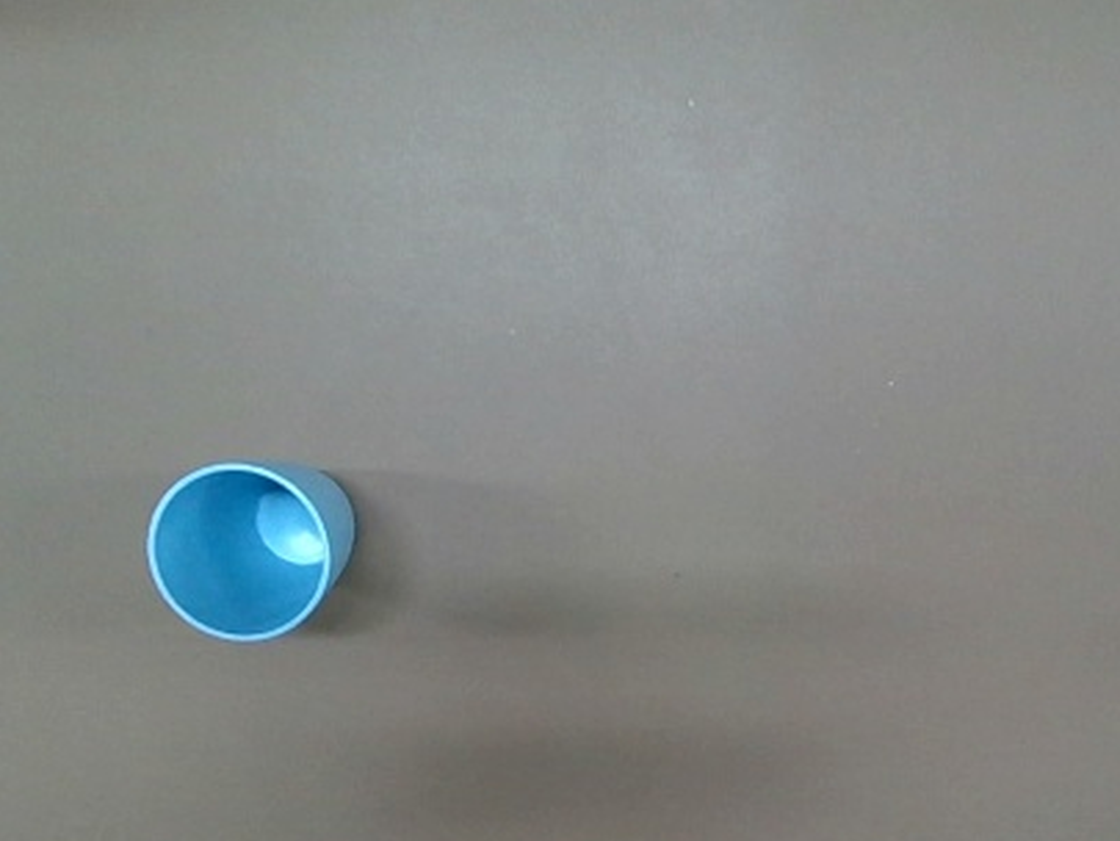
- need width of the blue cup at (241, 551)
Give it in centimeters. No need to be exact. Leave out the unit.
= 9
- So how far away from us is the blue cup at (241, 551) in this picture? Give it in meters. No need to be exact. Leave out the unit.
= 0.54
